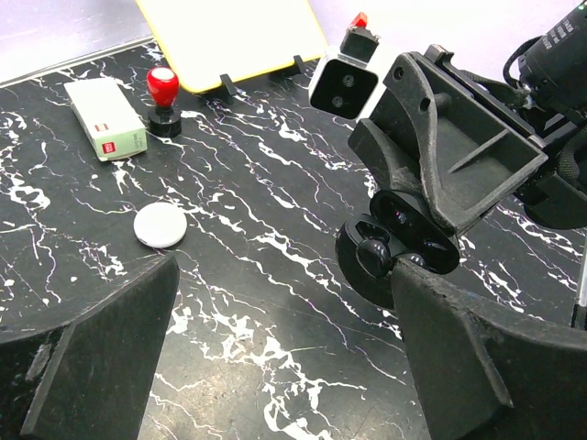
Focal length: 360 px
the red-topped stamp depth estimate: 401 millimetres
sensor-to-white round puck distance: 349 millimetres
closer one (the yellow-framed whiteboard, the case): the case
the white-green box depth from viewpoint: 393 millimetres
